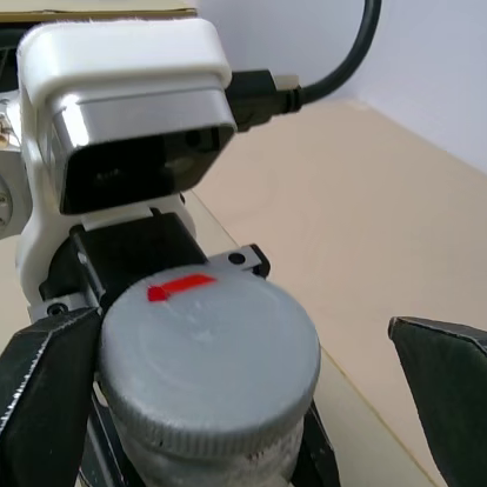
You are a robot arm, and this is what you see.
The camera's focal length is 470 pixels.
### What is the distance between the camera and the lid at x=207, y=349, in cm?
9.6

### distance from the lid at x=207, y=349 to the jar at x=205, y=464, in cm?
2.2

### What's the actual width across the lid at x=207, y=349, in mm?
45

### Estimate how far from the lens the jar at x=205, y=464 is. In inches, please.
3.4

